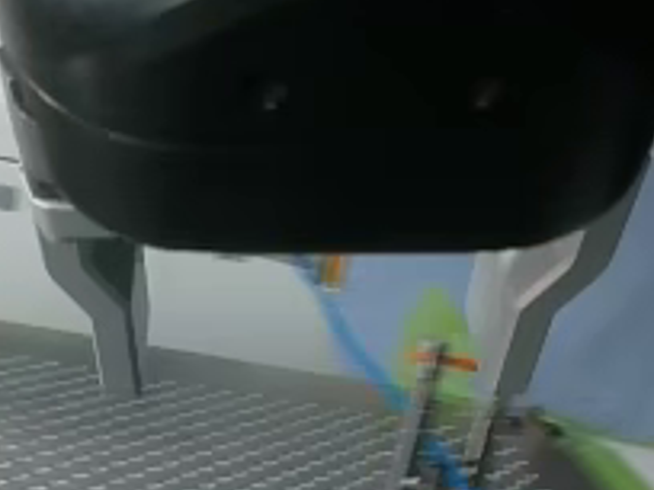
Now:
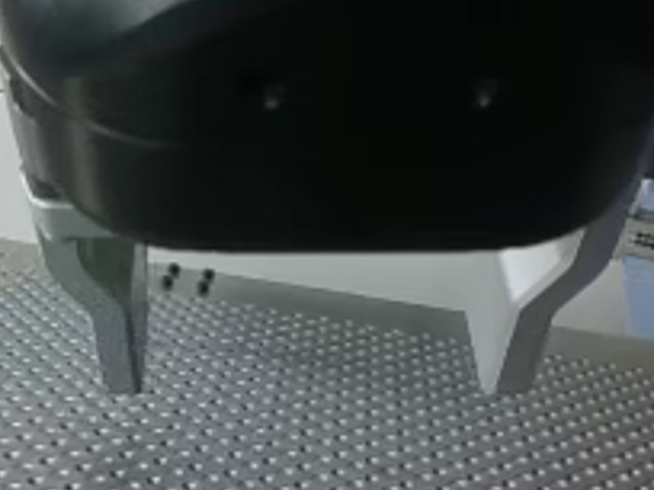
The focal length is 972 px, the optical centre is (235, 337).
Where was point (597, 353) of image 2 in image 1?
[270, 386]
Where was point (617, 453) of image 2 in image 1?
out of view
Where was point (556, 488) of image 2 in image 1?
out of view
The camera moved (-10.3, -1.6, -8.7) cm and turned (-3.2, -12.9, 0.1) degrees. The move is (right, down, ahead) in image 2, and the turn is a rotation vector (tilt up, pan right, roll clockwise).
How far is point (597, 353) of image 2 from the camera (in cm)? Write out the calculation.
In image 1: (270, 386)
Lens distortion: small
With the camera's turn undone = (270, 386) rotated by (3.2, 12.9, -0.1) degrees = (495, 332)
Disparity in x = 495 - 597 = -102 px
Pixels from centre = 495 - 235 = 260 px
Depth = (focal length * move right - pixels from centre * move ahead) / disparity = (972 * (-10.3) - 260 * (-8.7)) / (-102) = (-10011.6 - (-2262)) / (-102) = -7749.6 / (-102) = 76.0 cm
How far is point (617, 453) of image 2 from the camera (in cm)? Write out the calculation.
In image 1: out of view, so can't triangulate
Depth by eye ~ 62.0 cm
